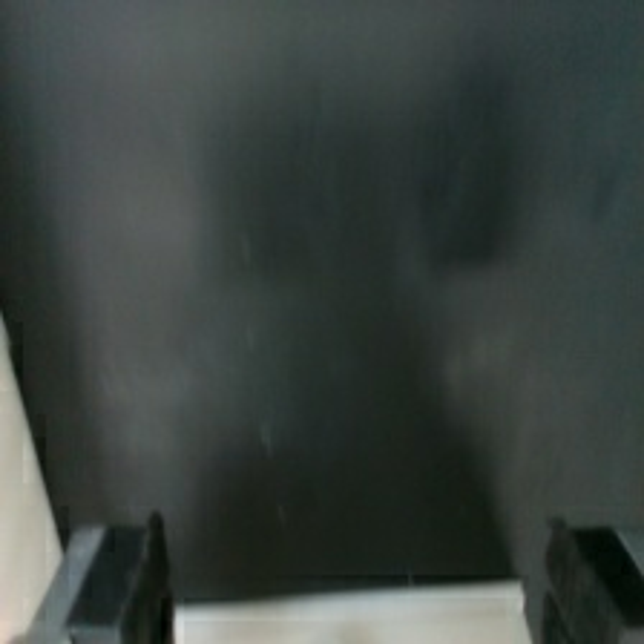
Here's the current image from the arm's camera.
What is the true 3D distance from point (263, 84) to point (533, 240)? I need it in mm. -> 63
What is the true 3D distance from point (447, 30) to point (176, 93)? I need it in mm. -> 53
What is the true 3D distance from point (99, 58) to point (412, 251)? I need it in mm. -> 67
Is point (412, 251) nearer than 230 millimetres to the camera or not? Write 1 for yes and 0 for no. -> 1
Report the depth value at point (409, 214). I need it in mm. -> 100
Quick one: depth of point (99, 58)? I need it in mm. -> 87
